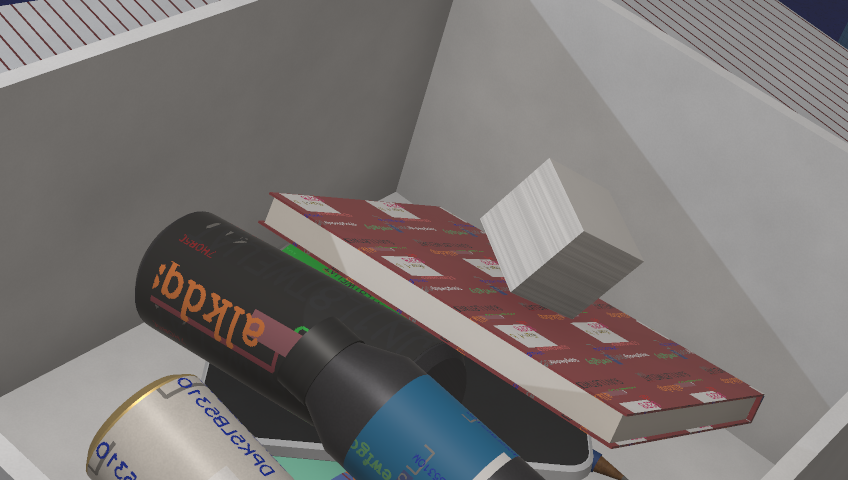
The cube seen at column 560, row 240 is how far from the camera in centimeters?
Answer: 56cm
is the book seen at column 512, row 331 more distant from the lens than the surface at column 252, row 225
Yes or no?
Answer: No
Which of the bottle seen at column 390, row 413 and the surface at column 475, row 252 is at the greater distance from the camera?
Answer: The surface at column 475, row 252
